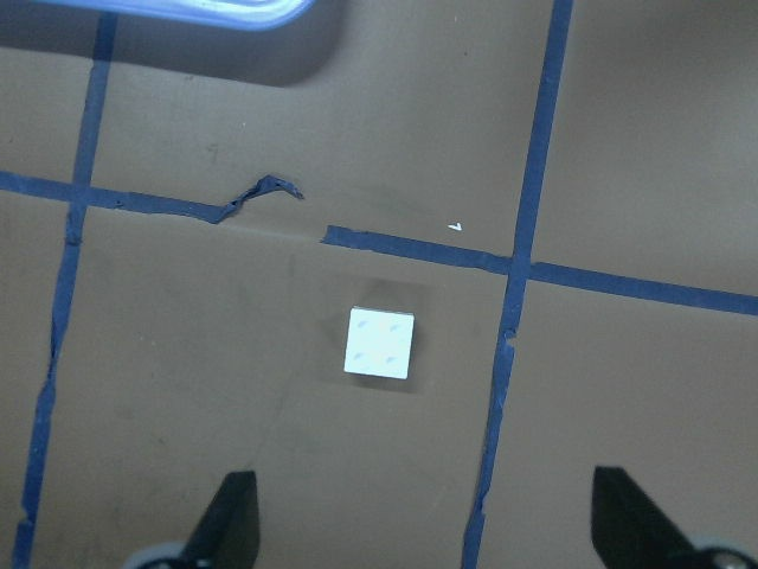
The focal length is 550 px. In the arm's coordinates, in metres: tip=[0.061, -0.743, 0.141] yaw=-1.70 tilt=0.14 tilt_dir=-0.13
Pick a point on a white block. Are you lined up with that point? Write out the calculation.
White block: at (380, 334)
Where the gripper would land: (405, 401)
Error right in the picture ~ -0.012 m
Error up in the picture ~ 0.037 m
Picture right, in the arm's axes = (cos(yaw), sin(yaw)) = (cos(-1.70), sin(-1.70)) = (-0.129, -0.992)
Picture up, in the arm's axes = (-sin(yaw), cos(yaw)) = (0.992, -0.129)
Move = error right * picture right + error up * picture up = -0.012 * (-0.129, -0.992) + 0.037 * (0.992, -0.129) = (0.038, 0.007) m
Target = tip + move = (0.061, -0.743) + (0.038, 0.007) = (0.099, -0.736) m
Distance to move = sqrt(0.038**2 + 0.007**2) = 0.039 m
Lined up (within 0.02 m)? 0.039 >= 0.02, so no
